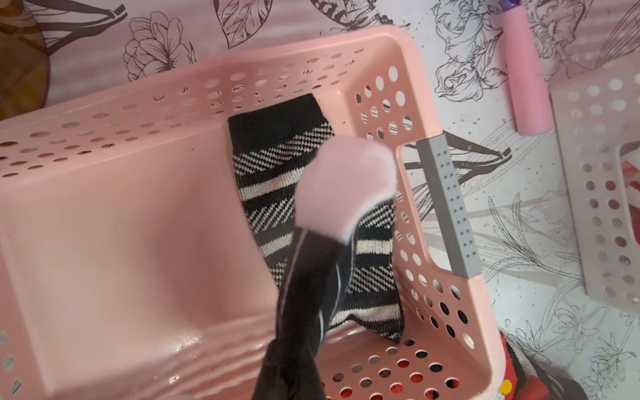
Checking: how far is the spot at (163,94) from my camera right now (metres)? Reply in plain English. In this image, the depth of the spot at (163,94) is roughly 0.154 metres.
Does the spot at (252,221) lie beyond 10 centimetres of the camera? yes
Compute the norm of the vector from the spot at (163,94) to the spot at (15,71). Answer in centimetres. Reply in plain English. Straight-line distance, the spot at (163,94) to the spot at (15,71): 12.3 centimetres.
